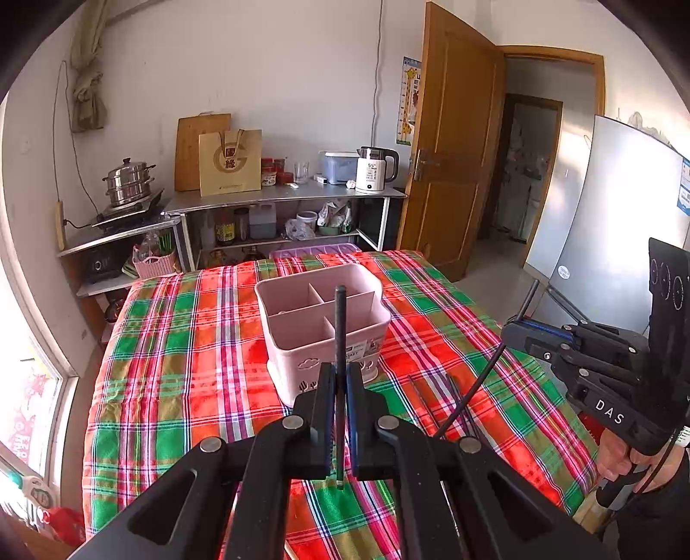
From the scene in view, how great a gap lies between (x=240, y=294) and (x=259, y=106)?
1.288m

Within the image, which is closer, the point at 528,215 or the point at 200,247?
the point at 200,247

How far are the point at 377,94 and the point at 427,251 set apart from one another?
112.5 centimetres

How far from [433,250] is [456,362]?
4.722 feet

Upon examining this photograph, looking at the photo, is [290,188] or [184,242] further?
[290,188]

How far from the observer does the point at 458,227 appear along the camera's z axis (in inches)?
67.13

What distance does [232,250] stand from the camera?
4.863ft

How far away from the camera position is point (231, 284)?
536 millimetres

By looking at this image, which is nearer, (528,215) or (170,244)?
(170,244)

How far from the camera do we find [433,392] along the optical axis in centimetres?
35.9

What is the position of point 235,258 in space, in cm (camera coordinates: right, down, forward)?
(-65.7, -26.6, 153.0)

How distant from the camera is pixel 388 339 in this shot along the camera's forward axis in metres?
0.446

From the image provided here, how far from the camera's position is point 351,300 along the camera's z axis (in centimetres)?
33.4

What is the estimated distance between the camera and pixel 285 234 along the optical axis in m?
1.528

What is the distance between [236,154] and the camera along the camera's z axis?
1051 millimetres

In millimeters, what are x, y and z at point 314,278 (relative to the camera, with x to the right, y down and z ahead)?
(-37, -30, 348)

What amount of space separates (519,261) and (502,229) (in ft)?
2.317

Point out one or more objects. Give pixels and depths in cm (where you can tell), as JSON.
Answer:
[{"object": "black chopstick", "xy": [340, 345], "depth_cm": 11.6}, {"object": "pot", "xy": [127, 181]}, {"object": "kettle", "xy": [375, 170], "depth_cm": 117.6}, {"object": "wooden door", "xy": [453, 164], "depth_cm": 135.4}, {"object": "pink utensil basket", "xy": [321, 328], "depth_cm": 33.0}, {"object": "metal shelf", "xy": [276, 198], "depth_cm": 109.3}]
